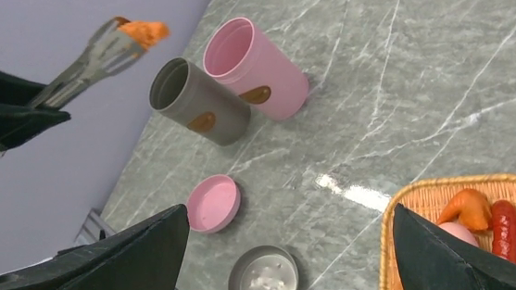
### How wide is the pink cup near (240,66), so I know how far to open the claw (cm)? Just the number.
9.7

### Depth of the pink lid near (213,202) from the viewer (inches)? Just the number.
26.6

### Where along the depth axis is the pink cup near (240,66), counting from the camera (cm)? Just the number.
53.4

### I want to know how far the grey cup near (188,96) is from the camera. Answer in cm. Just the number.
59.3

